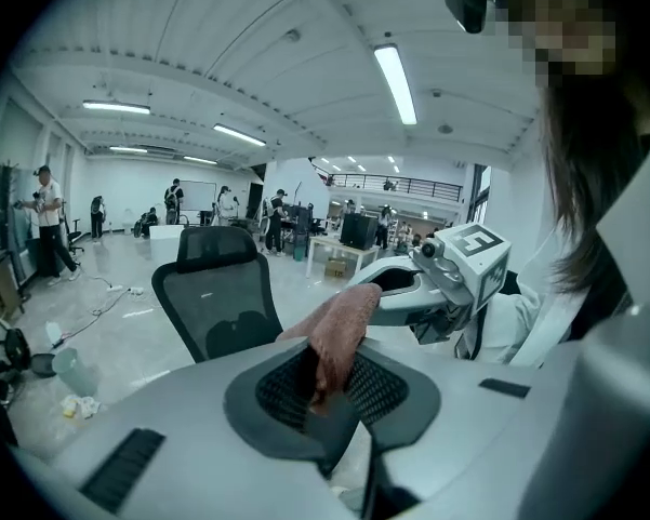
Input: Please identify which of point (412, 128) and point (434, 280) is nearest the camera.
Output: Point (434, 280).
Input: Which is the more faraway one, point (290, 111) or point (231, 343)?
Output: Point (290, 111).
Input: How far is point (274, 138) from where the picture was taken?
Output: ~3.55 metres.
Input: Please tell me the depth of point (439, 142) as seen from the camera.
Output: ~2.41 metres.
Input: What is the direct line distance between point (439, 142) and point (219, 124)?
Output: ~4.37 metres.
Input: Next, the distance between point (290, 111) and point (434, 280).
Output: ~3.65 metres.
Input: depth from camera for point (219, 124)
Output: ~2.34 metres.
